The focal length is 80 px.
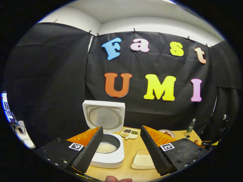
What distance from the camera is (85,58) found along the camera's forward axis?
87.5 centimetres

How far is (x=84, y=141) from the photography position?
3.13 inches

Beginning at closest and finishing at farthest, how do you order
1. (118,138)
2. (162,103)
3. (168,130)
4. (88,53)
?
(118,138)
(168,130)
(162,103)
(88,53)

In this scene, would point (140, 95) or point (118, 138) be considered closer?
point (118, 138)

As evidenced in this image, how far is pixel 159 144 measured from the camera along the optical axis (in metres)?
0.07

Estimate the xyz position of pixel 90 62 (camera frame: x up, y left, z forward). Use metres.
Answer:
(0.406, 0.400, 0.918)

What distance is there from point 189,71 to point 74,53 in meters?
1.34

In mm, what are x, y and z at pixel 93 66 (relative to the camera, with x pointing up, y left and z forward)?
(346, 348, 917)

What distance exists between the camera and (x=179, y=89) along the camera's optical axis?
0.71 m

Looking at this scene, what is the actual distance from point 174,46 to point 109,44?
0.81 m

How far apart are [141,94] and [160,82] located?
0.849 feet

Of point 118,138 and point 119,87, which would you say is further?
point 119,87

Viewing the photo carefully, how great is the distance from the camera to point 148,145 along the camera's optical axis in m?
0.09

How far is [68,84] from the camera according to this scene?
0.75 m

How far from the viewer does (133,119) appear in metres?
0.84

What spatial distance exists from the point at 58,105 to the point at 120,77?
0.78m

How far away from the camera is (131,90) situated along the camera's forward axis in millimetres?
859

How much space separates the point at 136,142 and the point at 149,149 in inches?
23.27

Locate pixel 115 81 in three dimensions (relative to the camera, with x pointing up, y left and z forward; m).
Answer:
(0.123, 0.072, 0.892)

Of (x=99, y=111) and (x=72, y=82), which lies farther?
(x=72, y=82)

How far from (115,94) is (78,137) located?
809mm

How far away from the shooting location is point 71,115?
777 mm

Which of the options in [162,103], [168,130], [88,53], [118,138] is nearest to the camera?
[118,138]
